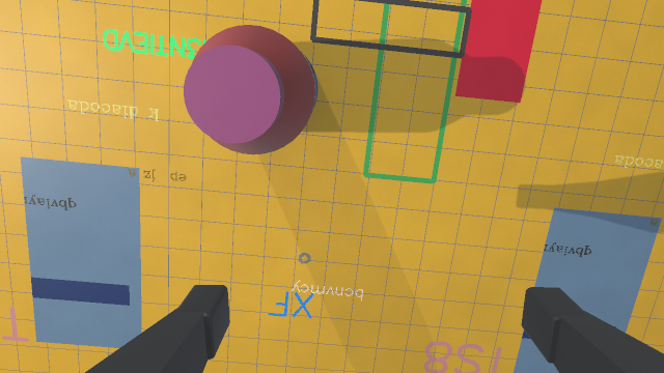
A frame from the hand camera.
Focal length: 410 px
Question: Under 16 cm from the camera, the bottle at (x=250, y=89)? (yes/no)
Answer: yes

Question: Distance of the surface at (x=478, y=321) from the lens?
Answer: 27.7 cm

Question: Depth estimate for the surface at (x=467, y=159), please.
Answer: 24.9 cm

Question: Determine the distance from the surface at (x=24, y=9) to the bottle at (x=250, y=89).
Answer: 18.3 cm

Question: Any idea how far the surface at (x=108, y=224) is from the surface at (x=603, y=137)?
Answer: 30.4 cm

